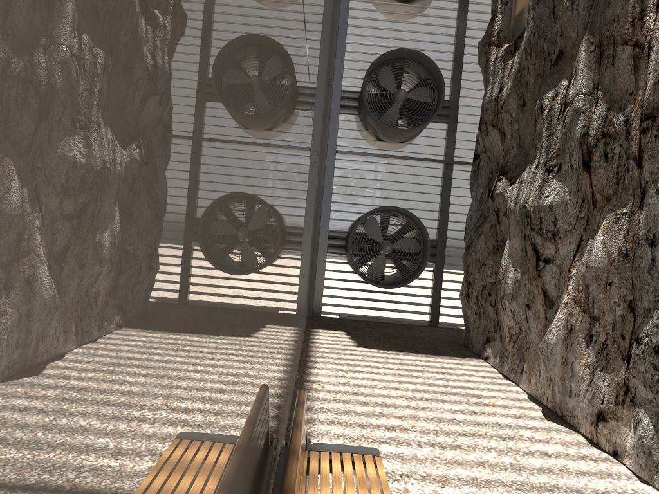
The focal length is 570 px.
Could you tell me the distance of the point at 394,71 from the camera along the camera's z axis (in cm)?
1217

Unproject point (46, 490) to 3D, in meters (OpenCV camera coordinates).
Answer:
(-0.17, 0.14, 0.34)

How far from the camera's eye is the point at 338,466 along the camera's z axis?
10.2 ft

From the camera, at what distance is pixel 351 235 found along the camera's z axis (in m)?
11.0

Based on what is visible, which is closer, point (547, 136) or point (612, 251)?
point (612, 251)

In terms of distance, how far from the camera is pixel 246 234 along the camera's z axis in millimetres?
1107

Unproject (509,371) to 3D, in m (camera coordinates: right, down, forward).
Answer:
(2.47, 1.71, 7.84)

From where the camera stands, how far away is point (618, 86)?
5.60 meters

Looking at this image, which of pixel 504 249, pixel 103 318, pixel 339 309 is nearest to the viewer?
pixel 103 318

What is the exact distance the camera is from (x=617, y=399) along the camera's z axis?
5.03 metres

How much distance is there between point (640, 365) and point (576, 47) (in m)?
3.83

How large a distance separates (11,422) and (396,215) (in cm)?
1121

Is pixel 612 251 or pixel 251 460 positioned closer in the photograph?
pixel 251 460

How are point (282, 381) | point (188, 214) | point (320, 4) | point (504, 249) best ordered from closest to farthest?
point (188, 214), point (282, 381), point (320, 4), point (504, 249)

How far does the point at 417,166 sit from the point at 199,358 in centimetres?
1190

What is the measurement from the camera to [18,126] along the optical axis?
27 cm

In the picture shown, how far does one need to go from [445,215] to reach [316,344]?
4821 millimetres

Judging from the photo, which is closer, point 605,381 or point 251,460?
point 251,460

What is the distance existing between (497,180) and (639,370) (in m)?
4.69

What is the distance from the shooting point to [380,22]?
12.4 metres

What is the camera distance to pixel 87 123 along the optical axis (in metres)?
0.35

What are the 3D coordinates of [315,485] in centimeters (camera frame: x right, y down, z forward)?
(-7, 119, 285)

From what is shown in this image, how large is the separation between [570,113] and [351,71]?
688 centimetres
